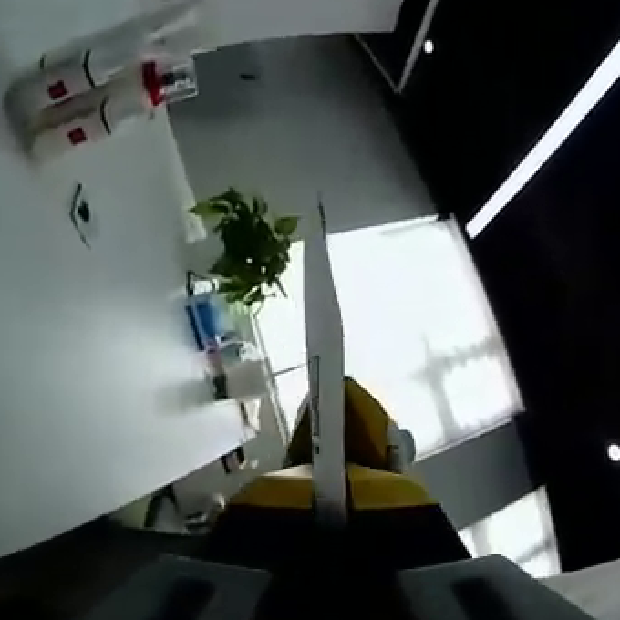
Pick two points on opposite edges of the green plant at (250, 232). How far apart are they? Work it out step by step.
Real size ≈ 34.7 cm
Edges: (238, 192), (268, 291)
Apparent size = √((268 − 238)² + (291 − 192)²) = 103 px
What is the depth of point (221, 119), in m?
2.908
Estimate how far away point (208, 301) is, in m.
0.970
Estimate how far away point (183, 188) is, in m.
1.409
